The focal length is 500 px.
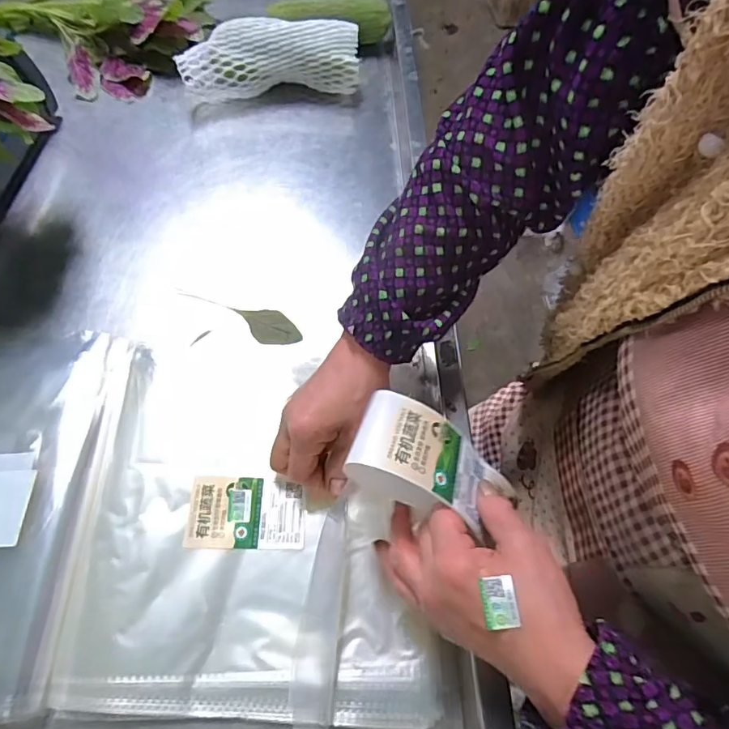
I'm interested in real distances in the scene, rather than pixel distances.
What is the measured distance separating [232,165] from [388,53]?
0.31 m

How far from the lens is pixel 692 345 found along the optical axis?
21.8cm

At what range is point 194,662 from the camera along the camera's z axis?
0.34 metres

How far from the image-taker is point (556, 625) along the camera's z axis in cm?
25.7

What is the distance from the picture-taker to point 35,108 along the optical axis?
45.6cm

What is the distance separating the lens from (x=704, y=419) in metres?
0.20

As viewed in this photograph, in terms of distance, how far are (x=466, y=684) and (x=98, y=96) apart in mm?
738

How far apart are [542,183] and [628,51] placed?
9.9cm

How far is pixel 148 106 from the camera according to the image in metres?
0.61

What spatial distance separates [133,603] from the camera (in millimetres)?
344

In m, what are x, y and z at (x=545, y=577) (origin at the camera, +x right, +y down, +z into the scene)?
(0.098, 0.116, 0.272)

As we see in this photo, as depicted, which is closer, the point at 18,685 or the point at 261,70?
the point at 18,685

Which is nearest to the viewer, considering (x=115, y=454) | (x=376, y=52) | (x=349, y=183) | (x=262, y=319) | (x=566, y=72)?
(x=566, y=72)

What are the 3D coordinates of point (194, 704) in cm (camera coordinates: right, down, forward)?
(-11.3, 22.5, 32.9)

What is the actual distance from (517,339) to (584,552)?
107.3 cm

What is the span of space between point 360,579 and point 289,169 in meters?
0.45

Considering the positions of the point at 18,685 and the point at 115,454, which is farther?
the point at 115,454

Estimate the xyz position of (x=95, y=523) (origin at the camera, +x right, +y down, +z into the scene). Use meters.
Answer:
(-0.200, 0.118, 0.367)

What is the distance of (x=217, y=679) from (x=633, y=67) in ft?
1.44

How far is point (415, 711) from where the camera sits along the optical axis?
0.33m

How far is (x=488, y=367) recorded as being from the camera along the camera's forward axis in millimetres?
1377

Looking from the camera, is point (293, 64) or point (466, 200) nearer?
point (466, 200)

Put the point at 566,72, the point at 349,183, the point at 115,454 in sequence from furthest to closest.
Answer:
1. the point at 349,183
2. the point at 115,454
3. the point at 566,72
